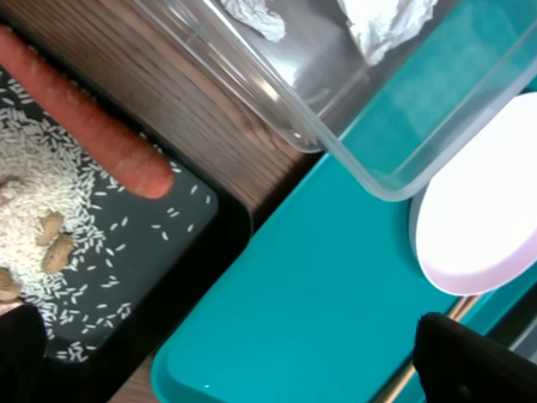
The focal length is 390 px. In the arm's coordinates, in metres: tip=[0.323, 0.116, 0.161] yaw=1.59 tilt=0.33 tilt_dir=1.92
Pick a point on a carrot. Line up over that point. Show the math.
Carrot: at (124, 153)
Spot straight below the gripper: (153, 168)
Offset right in the image ≈ -0.015 m
Offset up in the image ≈ 0.008 m
Image right, in the arm's axes = (cos(yaw), sin(yaw)) = (cos(1.59), sin(1.59)) = (-0.019, 1.000)
Image up, in the arm's axes = (-sin(yaw), cos(yaw)) = (-1.000, -0.019)
Move = offset right × image right + offset up × image up = -0.015 × (-0.019, 1.000) + 0.008 × (-1.000, -0.019) = (-0.008, -0.015) m
New position = tip + move = (0.323, 0.116) + (-0.008, -0.015) = (0.315, 0.101) m
Distance to move = √((-0.008)² + (-0.015)²) = 0.017 m
Lined up to begin with (within 0.02 m)? 0.017 < 0.02, so yes
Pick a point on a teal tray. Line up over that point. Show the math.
Teal tray: at (294, 335)
Spot straight below the gripper: (153, 168)
Offset right in the image ≈ 0.116 m
Offset up in the image ≈ -0.171 m
Image right, in the arm's axes = (cos(yaw), sin(yaw)) = (cos(1.59), sin(1.59)) = (-0.019, 1.000)
Image up, in the arm's axes = (-sin(yaw), cos(yaw)) = (-1.000, -0.019)
Move = offset right × image right + offset up × image up = 0.116 × (-0.019, 1.000) + (-0.171) × (-1.000, -0.019) = (0.169, 0.119) m
New position = tip + move = (0.323, 0.116) + (0.169, 0.119) = (0.492, 0.235) m
Distance to move = √(0.169² + 0.119²) = 0.207 m
Lined up to begin with (within 0.02 m)? 0.207 ≥ 0.02, so no
